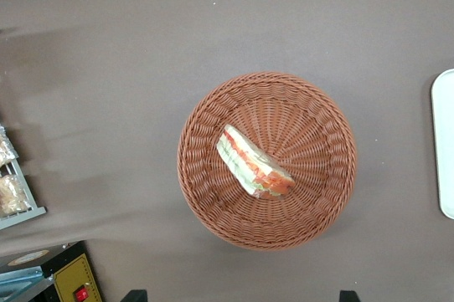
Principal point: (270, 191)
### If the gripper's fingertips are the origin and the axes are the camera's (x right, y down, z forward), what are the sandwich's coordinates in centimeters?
(-1.1, -9.4, 31.3)

